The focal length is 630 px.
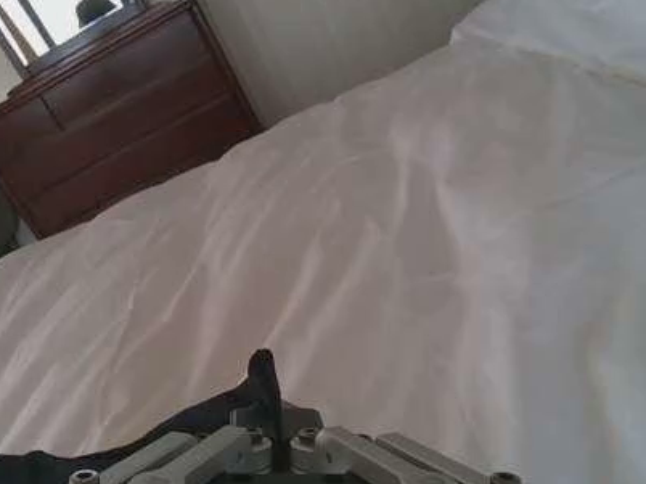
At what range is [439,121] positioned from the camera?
835 mm

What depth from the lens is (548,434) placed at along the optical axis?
1.227 ft

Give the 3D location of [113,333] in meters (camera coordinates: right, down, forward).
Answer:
(-0.248, 0.108, 0.715)

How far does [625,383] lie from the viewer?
38.4 centimetres

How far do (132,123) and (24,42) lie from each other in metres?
0.75

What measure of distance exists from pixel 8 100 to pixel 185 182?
1.70 m

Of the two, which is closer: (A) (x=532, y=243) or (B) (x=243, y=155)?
(A) (x=532, y=243)

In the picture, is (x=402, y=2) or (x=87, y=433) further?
(x=402, y=2)

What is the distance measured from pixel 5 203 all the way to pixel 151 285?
2.56m

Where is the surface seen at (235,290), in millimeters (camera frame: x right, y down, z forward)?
(-98, 54, 691)

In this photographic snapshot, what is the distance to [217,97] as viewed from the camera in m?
2.61

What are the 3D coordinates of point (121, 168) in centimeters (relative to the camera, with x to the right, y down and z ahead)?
(-87.3, -32.2, 265.2)

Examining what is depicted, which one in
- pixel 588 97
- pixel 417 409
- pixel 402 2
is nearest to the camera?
pixel 417 409

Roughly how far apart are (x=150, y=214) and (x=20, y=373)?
1.318ft

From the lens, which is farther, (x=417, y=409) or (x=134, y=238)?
(x=134, y=238)

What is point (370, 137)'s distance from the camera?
0.94 m

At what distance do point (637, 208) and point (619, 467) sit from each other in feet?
0.78

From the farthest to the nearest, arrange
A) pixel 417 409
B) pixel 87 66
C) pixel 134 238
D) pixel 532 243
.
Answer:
pixel 87 66 → pixel 134 238 → pixel 532 243 → pixel 417 409

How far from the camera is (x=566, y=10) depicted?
0.93 meters

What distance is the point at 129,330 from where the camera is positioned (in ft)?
2.31

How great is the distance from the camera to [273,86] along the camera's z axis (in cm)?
310.2

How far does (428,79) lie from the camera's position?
3.462 ft

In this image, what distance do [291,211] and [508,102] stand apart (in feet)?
0.95
